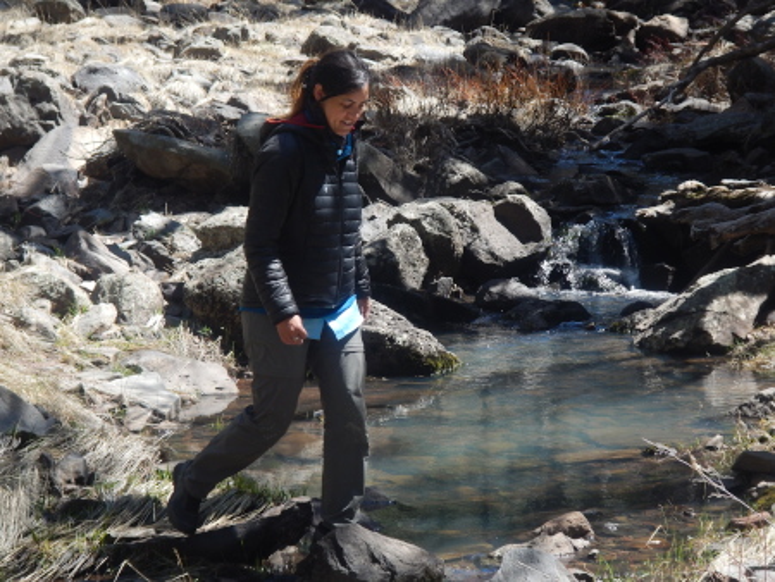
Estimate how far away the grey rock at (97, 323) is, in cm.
1190.0
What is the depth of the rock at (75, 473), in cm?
915.0
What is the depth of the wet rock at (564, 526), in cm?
904.1
